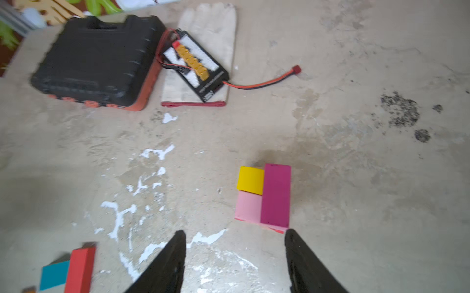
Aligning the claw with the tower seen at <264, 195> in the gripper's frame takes 3.4 centimeters to the right and 3.7 centimeters down.
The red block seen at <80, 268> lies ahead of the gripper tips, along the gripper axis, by 8.7 centimeters.
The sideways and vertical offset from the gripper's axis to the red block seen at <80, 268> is 23.3 centimeters to the left and 18.3 centimeters down.
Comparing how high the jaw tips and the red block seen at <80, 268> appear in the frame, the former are higher.
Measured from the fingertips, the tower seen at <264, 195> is 8.9 centimeters away.
